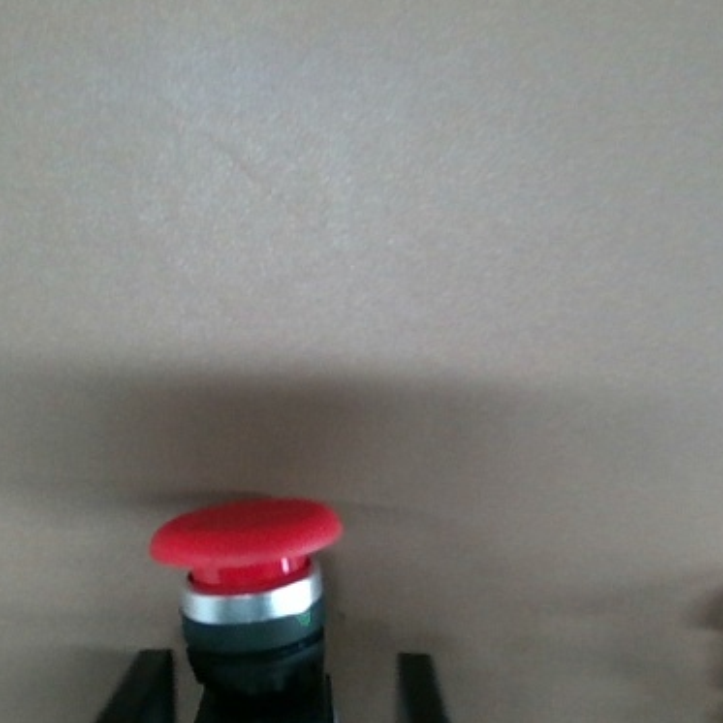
How long do you think the red cap at (x=241, y=547) is, in cm? Use a full sentence.

The actual length of the red cap at (x=241, y=547) is close to 4.0 centimeters.

So how far away from us is the red cap at (x=241, y=547) in this picture, in cm? Use a full sentence.

The distance between the camera and the red cap at (x=241, y=547) comes out to 15.3 centimeters.

